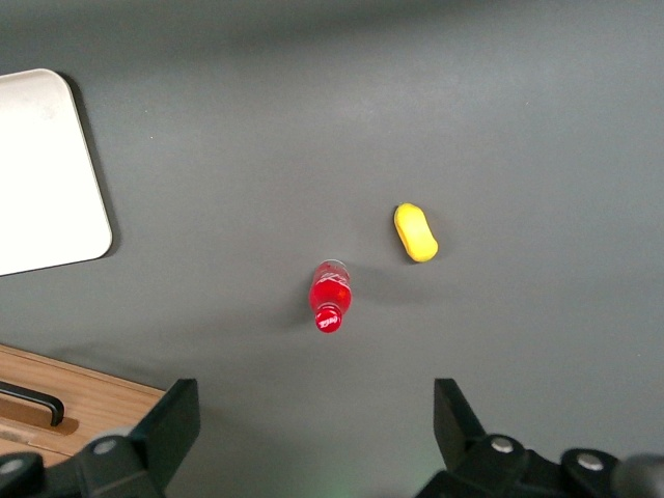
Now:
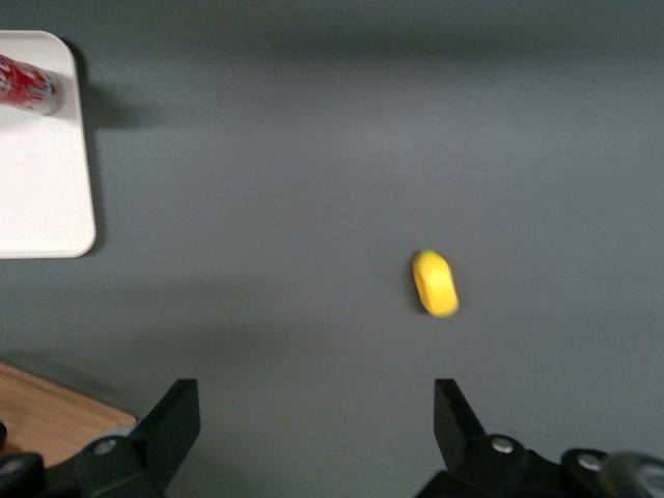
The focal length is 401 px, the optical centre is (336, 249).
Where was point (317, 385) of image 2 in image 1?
[327, 343]
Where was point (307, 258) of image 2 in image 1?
[298, 229]
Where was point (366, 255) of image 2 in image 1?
[350, 218]
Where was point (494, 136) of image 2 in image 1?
[450, 88]
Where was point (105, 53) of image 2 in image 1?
[94, 77]
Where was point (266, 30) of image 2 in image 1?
[226, 31]
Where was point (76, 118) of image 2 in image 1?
[78, 138]
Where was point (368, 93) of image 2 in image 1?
[327, 70]
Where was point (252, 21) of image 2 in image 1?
[213, 25]
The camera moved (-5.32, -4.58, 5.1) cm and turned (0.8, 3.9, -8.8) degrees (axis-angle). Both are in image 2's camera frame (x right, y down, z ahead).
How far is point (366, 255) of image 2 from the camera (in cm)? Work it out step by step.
In image 1: (350, 218)
Lens distortion: small
Corrected for the turn = (350, 218) rotated by (-0.8, -3.9, 8.8) degrees = (327, 224)
Parallax in x = 327 - 366 = -39 px
Pixels from centre = 327 - 336 = -9 px
Depth = (focal length * move right - pixels from centre * move ahead) / parallax = (401 * (-5.32) - (-9) * 5.1) / (-39) = (-2133.32 - (-45.9)) / (-39) = -2087.42 / (-39) = 53.5 cm
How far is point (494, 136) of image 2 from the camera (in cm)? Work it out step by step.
In image 1: (450, 88)
Lens distortion: small
Corrected for the turn = (450, 88) rotated by (-0.8, -3.9, 8.8) degrees = (443, 114)
Parallax in x = 443 - 494 = -51 px
Pixels from centre = 443 - 336 = 107 px
Depth = (focal length * move right - pixels from centre * move ahead) / parallax = (401 * (-5.32) - 107 * 5.1) / (-51) = (-2133.32 - 545.7) / (-51) = -2679.02 / (-51) = 52.5 cm
